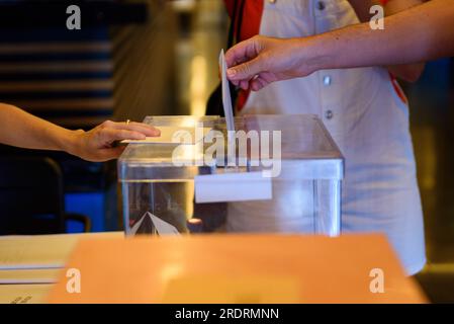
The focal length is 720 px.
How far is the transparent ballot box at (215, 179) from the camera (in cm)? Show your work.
Edge pixels: (117, 175), (343, 175)
Actual span ≈ 38.7 cm
Apparent span = 343 − 117 = 226 px
Distance from the camera = focal length × actual span ÷ apparent span = 720 × 38.7 ÷ 226 = 123.3 cm
